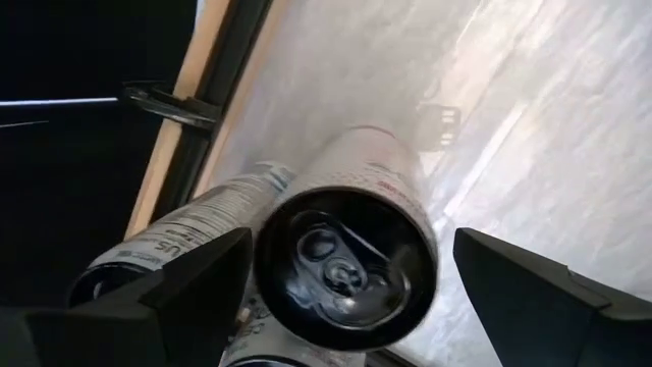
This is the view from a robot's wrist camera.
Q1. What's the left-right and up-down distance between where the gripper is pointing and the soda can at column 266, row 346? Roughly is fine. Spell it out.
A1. left one inch, down one inch

